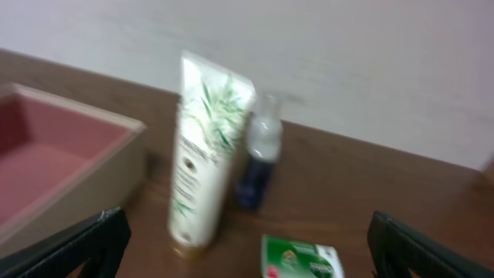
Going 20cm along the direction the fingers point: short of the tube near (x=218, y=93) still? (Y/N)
N.
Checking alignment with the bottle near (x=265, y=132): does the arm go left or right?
right
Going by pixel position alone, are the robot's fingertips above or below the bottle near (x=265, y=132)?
Below.
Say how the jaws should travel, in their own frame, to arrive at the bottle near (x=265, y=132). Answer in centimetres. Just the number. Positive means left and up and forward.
[-2.3, -5.0, 20.9]
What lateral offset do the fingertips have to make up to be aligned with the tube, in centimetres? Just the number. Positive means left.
2.0
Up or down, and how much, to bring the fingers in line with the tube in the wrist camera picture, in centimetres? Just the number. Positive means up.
2.4
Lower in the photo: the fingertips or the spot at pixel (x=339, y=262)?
The spot at pixel (x=339, y=262).
